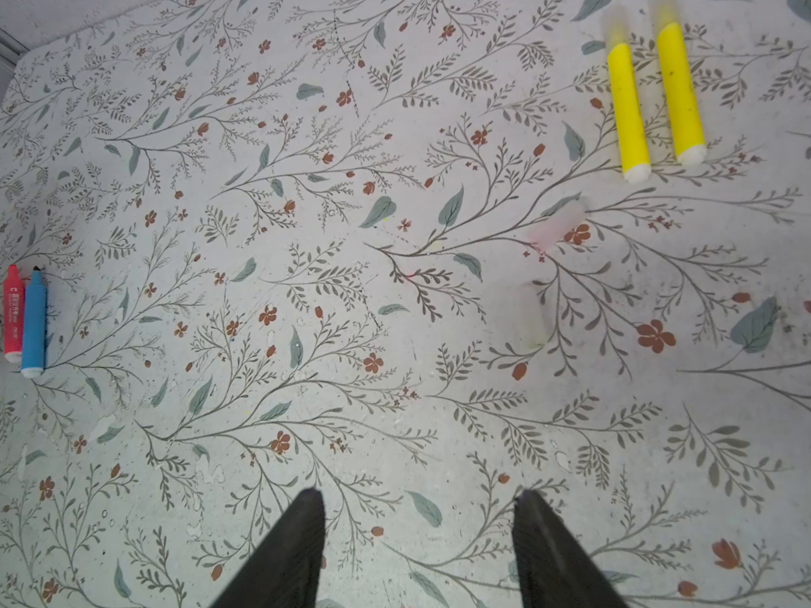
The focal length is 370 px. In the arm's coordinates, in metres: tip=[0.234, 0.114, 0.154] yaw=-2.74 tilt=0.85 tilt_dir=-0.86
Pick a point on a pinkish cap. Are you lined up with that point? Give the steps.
Pinkish cap: at (560, 226)
Where the gripper would land if lowered straight down: (494, 467)
Offset right in the picture ≈ 0.055 m
Offset up in the picture ≈ 0.136 m
Picture right, in the arm's axes = (cos(yaw), sin(yaw)) = (cos(-2.74), sin(-2.74)) = (-0.920, -0.391)
Picture up, in the arm's axes = (-sin(yaw), cos(yaw)) = (0.391, -0.920)
Move = offset right × picture right + offset up × picture up = 0.055 × (-0.920, -0.391) + 0.136 × (0.391, -0.920) = (0.003, -0.147) m
Goal = tip + move = (0.234, 0.114) + (0.003, -0.147) = (0.237, -0.033) m
Length of the move = √(0.003² + (-0.147)²) = 0.147 m
Lined up (within 0.02 m)? 0.147 ≥ 0.02, so no
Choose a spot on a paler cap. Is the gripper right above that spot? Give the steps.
Paler cap: at (616, 27)
Where the gripper would land if lowered straight down: (494, 467)
Offset right in the picture ≈ 0.114 m
Offset up in the picture ≈ 0.288 m
Picture right, in the arm's axes = (cos(yaw), sin(yaw)) = (cos(-2.74), sin(-2.74)) = (-0.920, -0.391)
Picture up, in the arm's axes = (-sin(yaw), cos(yaw)) = (0.391, -0.920)
Move = offset right × picture right + offset up × picture up = 0.114 × (-0.920, -0.391) + 0.288 × (0.391, -0.920) = (0.008, -0.310) m
Goal = tip + move = (0.234, 0.114) + (0.008, -0.310) = (0.242, -0.196) m
Length of the move = √(0.008² + (-0.310)²) = 0.310 m
Lined up (within 0.02 m)? 0.310 ≥ 0.02, so no
